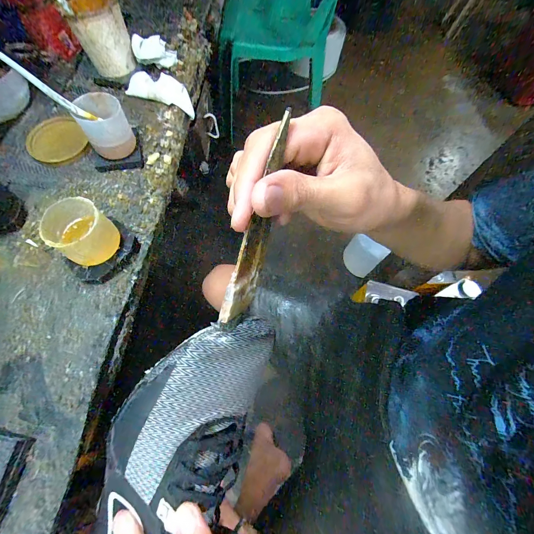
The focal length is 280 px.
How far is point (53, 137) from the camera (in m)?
0.444
